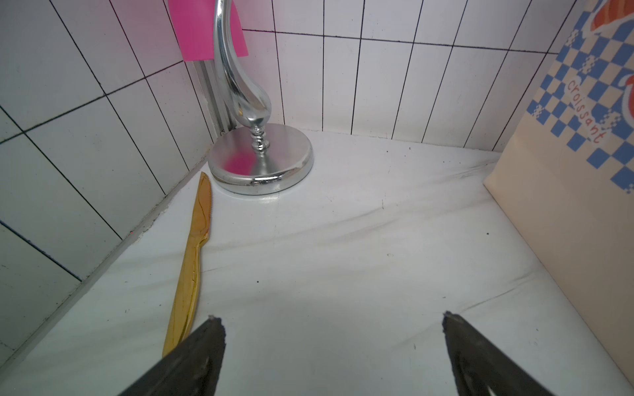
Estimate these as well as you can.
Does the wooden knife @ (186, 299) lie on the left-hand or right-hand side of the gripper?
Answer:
left
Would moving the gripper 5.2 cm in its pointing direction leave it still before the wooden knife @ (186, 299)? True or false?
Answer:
true
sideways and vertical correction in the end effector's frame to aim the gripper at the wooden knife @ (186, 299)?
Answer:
11.6 cm to the left, 6.3 cm down
